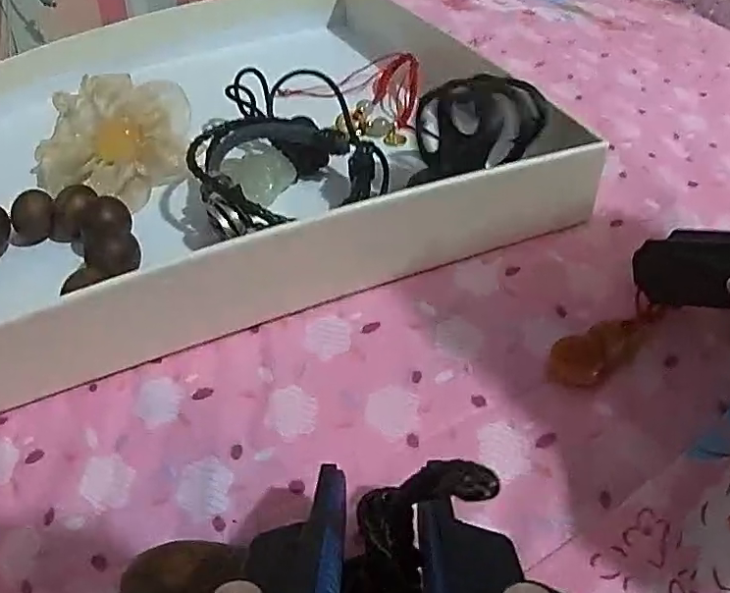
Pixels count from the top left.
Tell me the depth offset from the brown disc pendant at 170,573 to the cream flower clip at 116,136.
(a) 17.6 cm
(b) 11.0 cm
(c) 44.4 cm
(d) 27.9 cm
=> b
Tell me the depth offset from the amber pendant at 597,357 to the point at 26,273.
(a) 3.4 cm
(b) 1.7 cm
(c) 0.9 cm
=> a
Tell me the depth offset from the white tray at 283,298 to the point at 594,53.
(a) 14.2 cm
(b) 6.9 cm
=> a
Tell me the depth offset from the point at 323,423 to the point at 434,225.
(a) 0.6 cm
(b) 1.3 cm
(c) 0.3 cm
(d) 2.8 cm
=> d
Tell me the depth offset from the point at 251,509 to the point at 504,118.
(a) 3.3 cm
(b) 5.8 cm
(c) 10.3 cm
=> b
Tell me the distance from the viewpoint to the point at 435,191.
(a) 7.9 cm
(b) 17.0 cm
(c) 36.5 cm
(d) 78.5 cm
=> b
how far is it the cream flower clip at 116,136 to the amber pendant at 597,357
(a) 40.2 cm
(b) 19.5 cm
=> b
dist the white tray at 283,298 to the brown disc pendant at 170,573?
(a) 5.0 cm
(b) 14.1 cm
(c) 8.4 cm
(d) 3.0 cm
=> c
